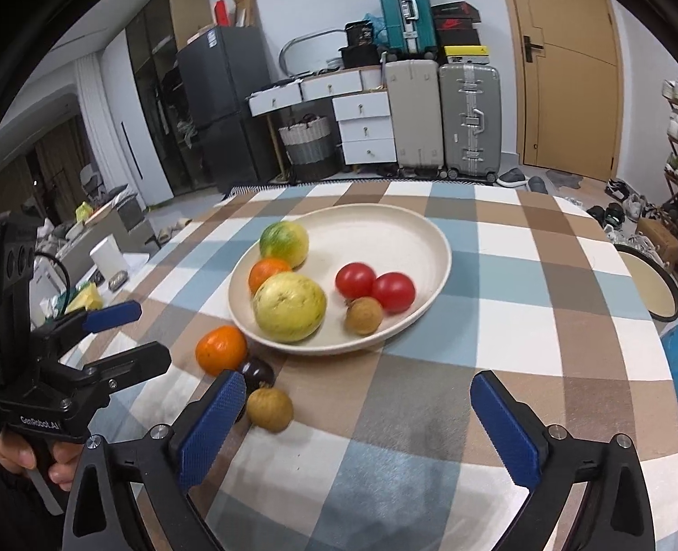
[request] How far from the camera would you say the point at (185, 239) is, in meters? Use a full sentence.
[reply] The point at (185, 239) is at a depth of 0.430 meters.
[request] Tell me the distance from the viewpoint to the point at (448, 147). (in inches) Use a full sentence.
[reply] From the viewpoint of this photo, the point at (448, 147) is 55.6 inches away.
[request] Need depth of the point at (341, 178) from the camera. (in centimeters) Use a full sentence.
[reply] The z-distance from the camera to the point at (341, 178) is 182.5 centimeters.
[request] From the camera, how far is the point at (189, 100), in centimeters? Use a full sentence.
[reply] The point at (189, 100) is at a depth of 163.9 centimeters.
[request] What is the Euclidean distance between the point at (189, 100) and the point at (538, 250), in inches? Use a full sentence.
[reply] The direct distance between the point at (189, 100) and the point at (538, 250) works out to 96.2 inches.
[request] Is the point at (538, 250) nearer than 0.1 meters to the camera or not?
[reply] No.
